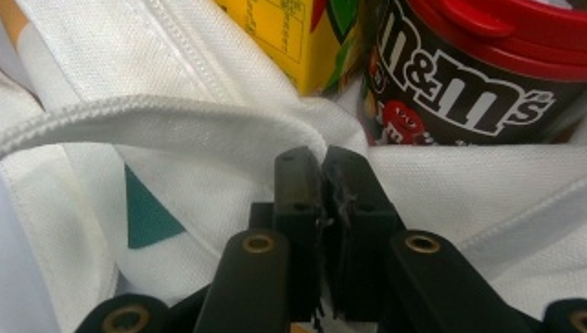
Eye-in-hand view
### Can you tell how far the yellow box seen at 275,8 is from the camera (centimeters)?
10.5 cm

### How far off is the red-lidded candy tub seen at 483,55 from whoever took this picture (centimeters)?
9.0 cm

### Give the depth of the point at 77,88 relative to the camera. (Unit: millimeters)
87 mm

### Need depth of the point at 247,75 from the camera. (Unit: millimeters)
106 mm

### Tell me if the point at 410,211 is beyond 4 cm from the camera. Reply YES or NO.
YES

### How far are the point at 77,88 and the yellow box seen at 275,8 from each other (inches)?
2.1 in

